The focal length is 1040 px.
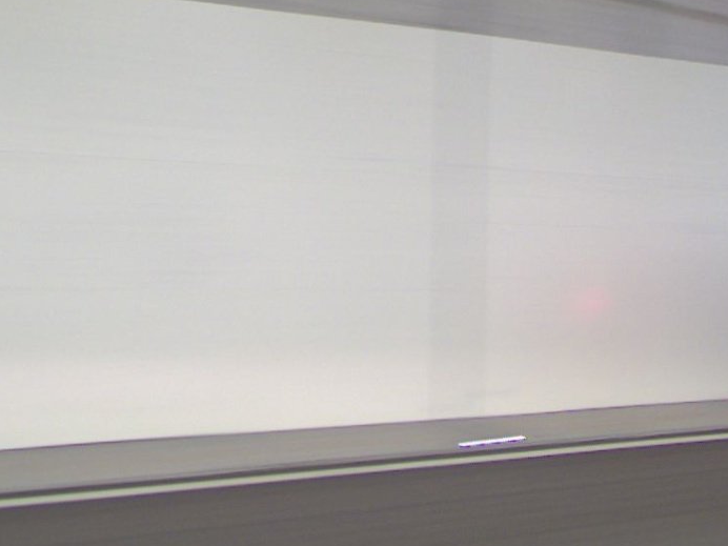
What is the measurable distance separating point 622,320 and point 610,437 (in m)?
1.68

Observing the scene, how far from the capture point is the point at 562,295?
908cm

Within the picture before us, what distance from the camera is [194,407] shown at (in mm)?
7347

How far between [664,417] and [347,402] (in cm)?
278

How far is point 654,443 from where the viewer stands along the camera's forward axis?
8.00 meters

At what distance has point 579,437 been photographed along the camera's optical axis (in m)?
7.98

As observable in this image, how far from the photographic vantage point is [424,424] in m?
8.29

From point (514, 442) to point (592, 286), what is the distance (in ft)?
6.72

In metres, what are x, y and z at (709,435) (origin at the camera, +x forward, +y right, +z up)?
(8.37, 2.66, -1.20)

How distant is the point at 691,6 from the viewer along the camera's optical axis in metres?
9.81

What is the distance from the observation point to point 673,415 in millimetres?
9086

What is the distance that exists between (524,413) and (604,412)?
0.78m

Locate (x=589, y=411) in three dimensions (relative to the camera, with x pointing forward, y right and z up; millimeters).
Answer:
(9138, 1906, -1133)

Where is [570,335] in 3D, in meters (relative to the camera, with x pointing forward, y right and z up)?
(9.12, 1.75, -0.51)

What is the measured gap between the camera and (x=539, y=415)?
8.89 meters

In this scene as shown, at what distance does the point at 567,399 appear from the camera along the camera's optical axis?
9.14 m
